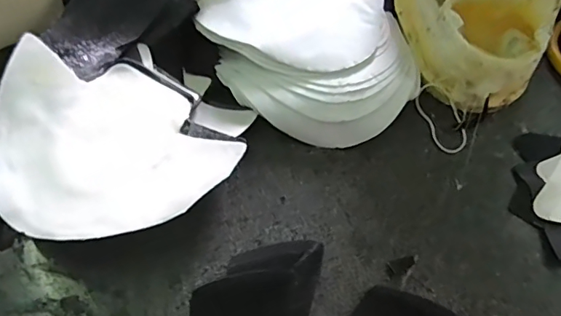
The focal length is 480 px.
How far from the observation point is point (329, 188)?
376mm

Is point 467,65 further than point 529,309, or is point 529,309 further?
point 467,65

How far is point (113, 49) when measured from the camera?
38.3 centimetres

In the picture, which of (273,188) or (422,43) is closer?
(273,188)

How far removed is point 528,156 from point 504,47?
9.5cm

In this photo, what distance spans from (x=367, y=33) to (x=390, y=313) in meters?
0.225

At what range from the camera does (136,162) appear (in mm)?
333

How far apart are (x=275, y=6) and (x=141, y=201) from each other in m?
0.214

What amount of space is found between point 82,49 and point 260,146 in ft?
0.515

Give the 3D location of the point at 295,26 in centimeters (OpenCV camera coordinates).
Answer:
(1.2, -10.8, 39.9)

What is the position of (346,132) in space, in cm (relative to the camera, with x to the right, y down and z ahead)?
(5.2, -2.0, 38.7)

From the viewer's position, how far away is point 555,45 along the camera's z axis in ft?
1.546

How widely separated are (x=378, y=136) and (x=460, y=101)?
0.262 ft

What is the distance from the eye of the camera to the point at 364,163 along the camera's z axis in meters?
0.388

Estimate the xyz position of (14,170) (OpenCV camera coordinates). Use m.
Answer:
(-0.176, 0.008, 0.313)

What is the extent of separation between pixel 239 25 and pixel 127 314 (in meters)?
0.241

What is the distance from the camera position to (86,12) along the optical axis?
1.248 ft

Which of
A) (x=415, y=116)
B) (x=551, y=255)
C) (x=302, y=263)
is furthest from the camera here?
(x=415, y=116)

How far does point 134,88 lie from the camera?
0.367 metres

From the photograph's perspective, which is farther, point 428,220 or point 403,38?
point 403,38

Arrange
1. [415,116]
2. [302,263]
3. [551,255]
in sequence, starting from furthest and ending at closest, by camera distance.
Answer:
[415,116], [551,255], [302,263]

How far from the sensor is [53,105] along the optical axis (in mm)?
342

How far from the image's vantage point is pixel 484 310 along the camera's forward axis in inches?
13.41
